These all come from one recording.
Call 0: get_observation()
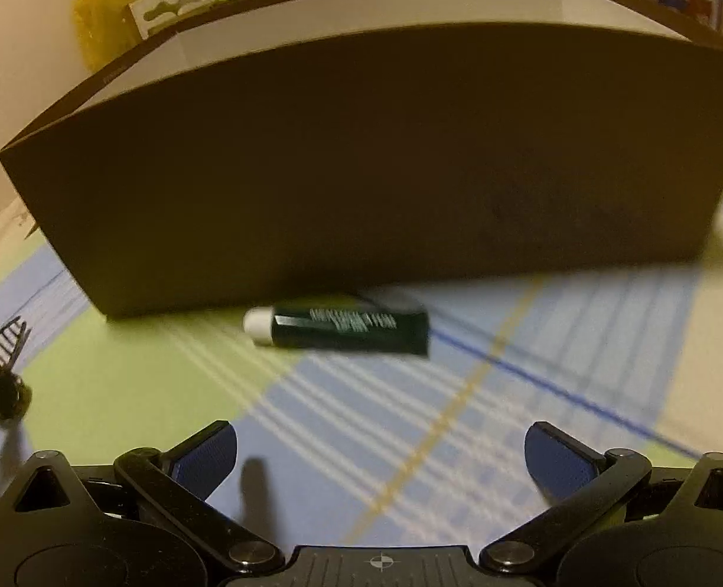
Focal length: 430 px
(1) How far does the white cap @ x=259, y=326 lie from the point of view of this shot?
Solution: In this image, the depth of the white cap @ x=259, y=326 is roughly 19.3 cm.
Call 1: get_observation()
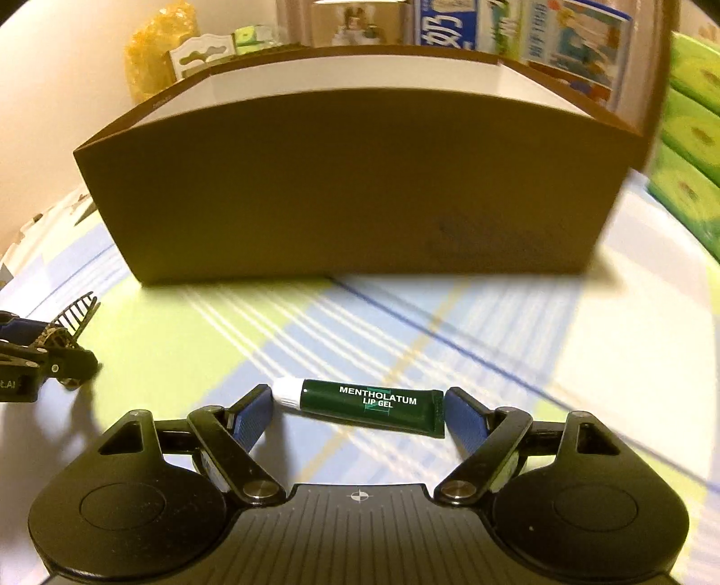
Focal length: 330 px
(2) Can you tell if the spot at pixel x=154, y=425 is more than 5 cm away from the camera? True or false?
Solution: True
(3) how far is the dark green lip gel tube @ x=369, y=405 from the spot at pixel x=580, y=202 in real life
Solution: Measured in 3D, the distance from the spot at pixel x=580, y=202 to the dark green lip gel tube @ x=369, y=405 is 16.8 cm.
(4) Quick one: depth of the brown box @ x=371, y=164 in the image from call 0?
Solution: Along the camera's viewing axis, the brown box @ x=371, y=164 in the image from call 0 is 16.1 cm out.
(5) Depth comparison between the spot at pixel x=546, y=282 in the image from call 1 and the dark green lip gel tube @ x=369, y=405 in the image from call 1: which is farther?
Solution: Of the spot at pixel x=546, y=282 in the image from call 1 and the dark green lip gel tube @ x=369, y=405 in the image from call 1, the one with the larger depth is the spot at pixel x=546, y=282 in the image from call 1.
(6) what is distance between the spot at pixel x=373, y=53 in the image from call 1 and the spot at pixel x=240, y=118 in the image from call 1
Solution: distance from the spot at pixel x=373, y=53 in the image from call 1 to the spot at pixel x=240, y=118 in the image from call 1 is roughly 25.3 cm
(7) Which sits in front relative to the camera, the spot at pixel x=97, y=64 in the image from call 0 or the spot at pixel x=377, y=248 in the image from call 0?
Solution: The spot at pixel x=97, y=64 in the image from call 0 and the spot at pixel x=377, y=248 in the image from call 0 differ in depth, and the closer of them is the spot at pixel x=377, y=248 in the image from call 0.
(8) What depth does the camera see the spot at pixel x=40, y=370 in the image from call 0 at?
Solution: The camera is separated from the spot at pixel x=40, y=370 in the image from call 0 by 21.1 cm.
